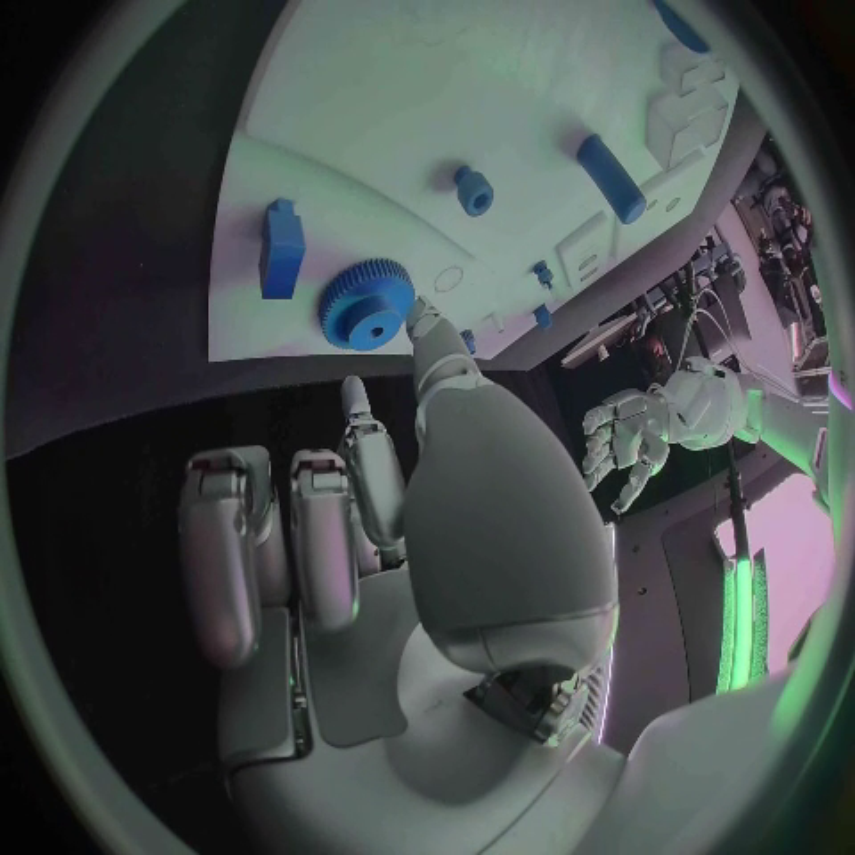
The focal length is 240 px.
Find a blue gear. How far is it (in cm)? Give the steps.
Pixel: (366, 303)
Edges: (329, 342), (403, 267)
Apparent size = sqrt((403 - 329)^2 + (342 - 267)^2) = 105 px
Actual size ≈ 5.6 cm
Depth = focal length * actual size / apparent size = 240 * 5.6 / 105 = 12.8 cm
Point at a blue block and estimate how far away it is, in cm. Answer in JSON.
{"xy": [280, 246], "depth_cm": 6.0}
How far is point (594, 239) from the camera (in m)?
0.158
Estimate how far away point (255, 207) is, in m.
0.063
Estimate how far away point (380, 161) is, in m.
0.063
